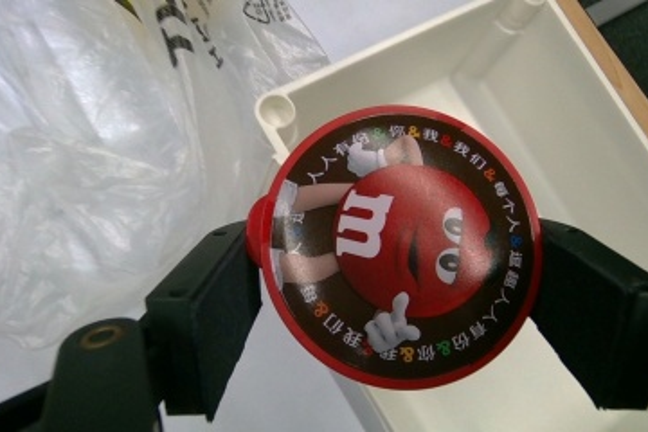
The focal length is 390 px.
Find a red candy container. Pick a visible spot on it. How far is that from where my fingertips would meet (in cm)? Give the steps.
Where the fingertips would meet: pixel (388, 238), depth ≈ 11.2 cm
Red candy container: pixel (400, 247), depth ≈ 8.4 cm
Ahead = object depth - fingertip depth = 8.4 - 11.2 = -2.8 cm
Right of the fingertips ≈ 0.0 cm
Down from the fingertips ≈ 0.0 cm
Total distance = √(ahead² + right² + down²) = √((-2.8)² + 0.0² + 0.0²) = 2.8 cm
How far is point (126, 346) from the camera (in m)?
0.06
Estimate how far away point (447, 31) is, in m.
0.23
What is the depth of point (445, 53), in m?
0.26
